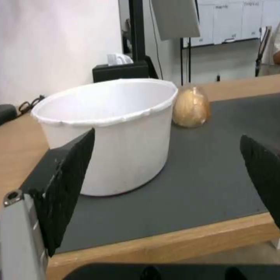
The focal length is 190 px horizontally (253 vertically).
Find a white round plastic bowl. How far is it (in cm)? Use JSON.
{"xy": [115, 130], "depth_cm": 24.0}
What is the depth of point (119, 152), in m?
0.257
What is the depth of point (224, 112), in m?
0.529
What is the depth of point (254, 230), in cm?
23.0
